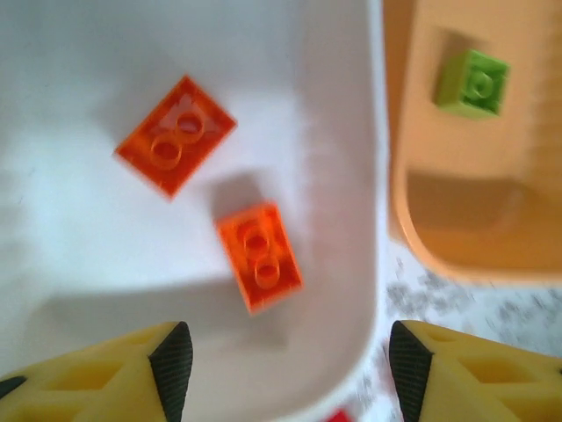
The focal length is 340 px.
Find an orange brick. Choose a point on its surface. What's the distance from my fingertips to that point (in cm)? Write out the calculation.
Where the fingertips would meet: at (290, 336), depth ≈ 9.4 cm
Orange brick: at (188, 125), depth ≈ 15.5 cm
Forward = object depth - fingertip depth = 15.5 - 9.4 = 6.1 cm
Right of the fingertips ≈ -4.5 cm
Down from the fingertips ≈ -7.3 cm
Total distance = √(forward² + right² + down²) = √(6.1² + (-4.5)² + (-7.3)²) = 10.5 cm
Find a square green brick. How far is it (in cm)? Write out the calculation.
Position in the image: (472, 76)
Edge pixels: (465, 116), (479, 52)
Size in pixels = √((479 - 465)² + (116 - 52)²) = 66 px
True size ≈ 3.7 cm
Depth = focal length × true size / size in pixels = 340 × 3.7 / 66 = 19.1 cm
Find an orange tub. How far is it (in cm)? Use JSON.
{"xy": [477, 182], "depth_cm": 23.5}
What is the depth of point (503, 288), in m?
0.259
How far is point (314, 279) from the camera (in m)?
0.195
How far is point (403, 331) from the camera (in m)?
0.083
